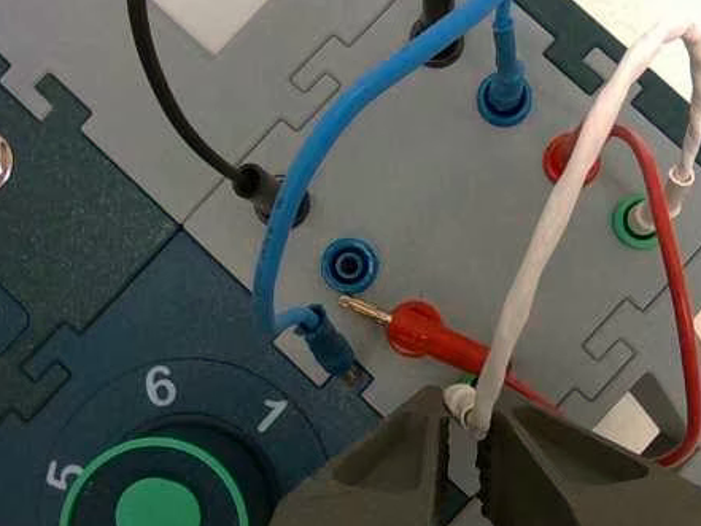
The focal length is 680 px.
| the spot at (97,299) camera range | 0.18 meters |
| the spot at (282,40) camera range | 0.18 meters |
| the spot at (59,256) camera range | 0.18 meters |
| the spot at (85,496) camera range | 0.15 meters |
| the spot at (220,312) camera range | 0.17 meters |
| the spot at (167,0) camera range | 0.18 meters |
